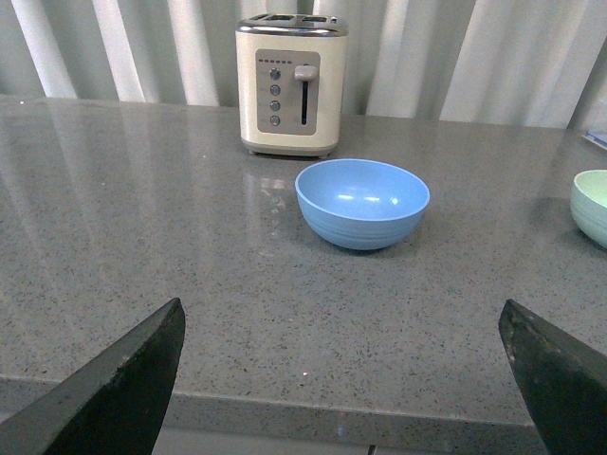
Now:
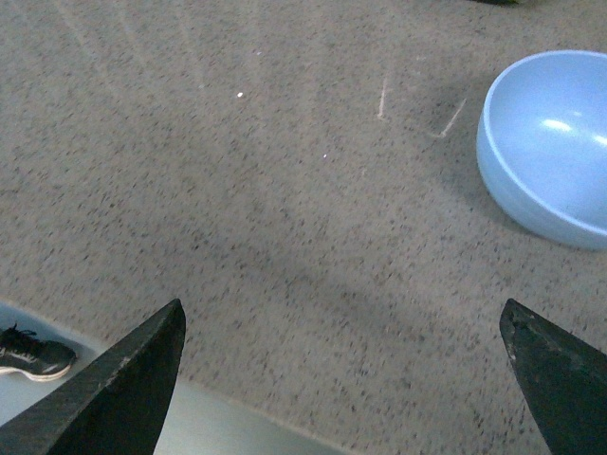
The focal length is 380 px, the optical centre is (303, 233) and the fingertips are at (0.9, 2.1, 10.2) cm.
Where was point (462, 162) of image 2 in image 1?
[301, 229]
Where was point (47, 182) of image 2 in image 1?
out of view
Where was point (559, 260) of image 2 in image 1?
[372, 264]
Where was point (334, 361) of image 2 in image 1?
[226, 345]
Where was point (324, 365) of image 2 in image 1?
[219, 349]
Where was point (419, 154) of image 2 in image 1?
[273, 229]
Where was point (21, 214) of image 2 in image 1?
out of view
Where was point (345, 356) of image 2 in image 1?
[235, 341]
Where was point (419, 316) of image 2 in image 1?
[286, 308]
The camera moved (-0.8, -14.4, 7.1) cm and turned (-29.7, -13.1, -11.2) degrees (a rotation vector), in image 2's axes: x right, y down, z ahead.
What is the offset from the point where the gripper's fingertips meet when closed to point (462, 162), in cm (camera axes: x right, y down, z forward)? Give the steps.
Same point in image 1: (301, 229)
Lens distortion: small
Without the rotation = (301, 229) rotated by (29.7, 13.1, 11.2) degrees = (421, 17)
Disparity in y = 17 - 162 = -145 px
Pixels from centre = 17 - 233 = -216 px
Depth = (focal length * move down - pixels from centre * move ahead) / disparity = (380 * (-14.4) - (-216) * 7.1) / (-145) = (-5472 - (-1533.6)) / (-145) = -3938.4 / (-145) = 27.2 cm
Right of the camera = (x - centre x) * depth / focal length = (462 - 303) * 27.2 / 380 = 11.4 cm
Down from the camera = (y - centre y) * depth / focal length = (162 - 233) * 27.2 / 380 = -5.1 cm
From the fingertips = (right, down, depth) - fingertips = (11.4, -5.1, 27.2) - (0.9, 2.1, 10.2) = (10.5, -7.2, 17.0) cm
Between the fingers? no
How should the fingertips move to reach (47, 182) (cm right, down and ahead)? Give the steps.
Same point in image 1: out of view, so can't triangulate
Depth by eye: about 26.8 cm
Right of the camera: about -18.3 cm
Down from the camera: about -3.6 cm
From the fingertips = (right, down, depth) - fingertips = (-18.3, -3.6, 26.8) - (0.9, 2.1, 10.2) = (-19.2, -5.7, 16.6) cm
Between the fingers? no
